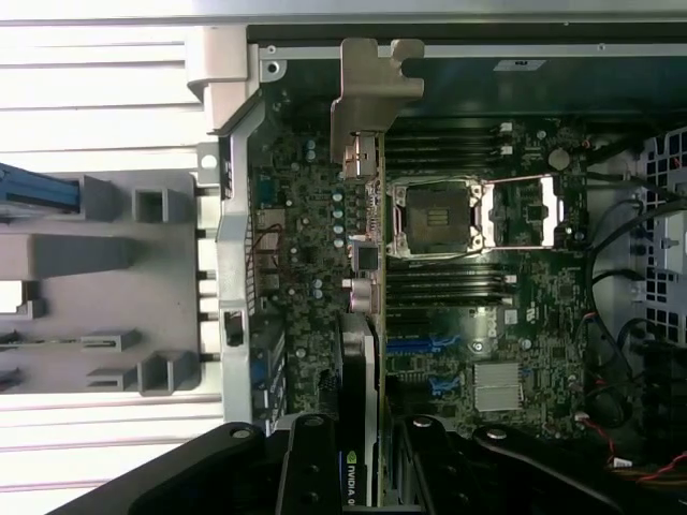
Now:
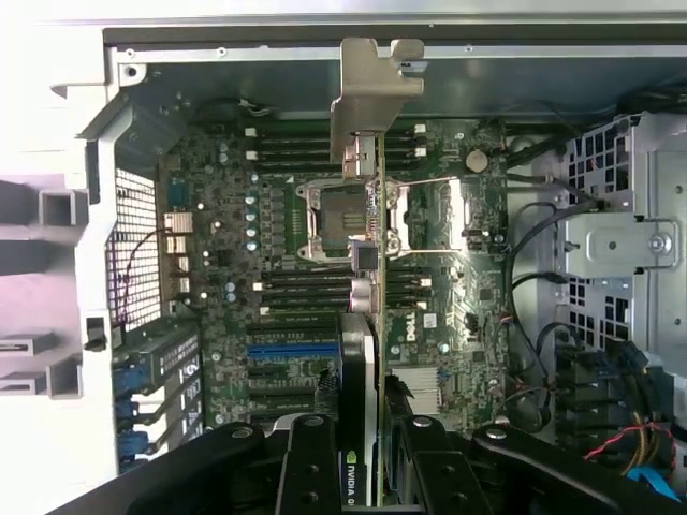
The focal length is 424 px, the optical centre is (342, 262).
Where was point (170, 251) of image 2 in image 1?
[261, 248]
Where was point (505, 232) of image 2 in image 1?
[585, 229]
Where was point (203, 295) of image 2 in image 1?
[291, 292]
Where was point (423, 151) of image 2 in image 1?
[510, 149]
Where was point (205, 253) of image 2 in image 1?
[293, 250]
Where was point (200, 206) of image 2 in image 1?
[288, 203]
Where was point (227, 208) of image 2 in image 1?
[313, 205]
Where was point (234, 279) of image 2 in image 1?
[319, 276]
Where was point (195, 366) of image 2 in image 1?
[283, 362]
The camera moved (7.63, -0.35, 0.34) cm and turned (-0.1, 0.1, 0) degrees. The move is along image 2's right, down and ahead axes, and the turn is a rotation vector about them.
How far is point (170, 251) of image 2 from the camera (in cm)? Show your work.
Match in image 1: (261, 248)
Lens distortion: small
Without the rotation = (261, 248) rotated by (0.1, -0.1, 0) degrees = (260, 247)
Shift in x = 260 - 170 = 90 px
Pixels from centre = 260 - 342 = -82 px
Depth = (focal length * move right - pixels from centre * move ahead) / shift = (424 * 7.63 - (-82) * 0.34) / 90 = (3235.12 - (-27.88)) / 90 = 3263 / 90 = 36.3 cm
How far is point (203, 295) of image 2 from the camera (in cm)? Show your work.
Match in image 1: (291, 292)
Lens distortion: small
Without the rotation = (291, 292) rotated by (0.1, -0.1, 0) degrees = (290, 291)
Shift in x = 290 - 203 = 87 px
Pixels from centre = 290 - 342 = -52 px
Depth = (focal length * move right - pixels from centre * move ahead) / shift = (424 * 7.63 - (-52) * 0.34) / 87 = (3235.12 - (-17.68)) / 87 = 3252.8 / 87 = 37.4 cm
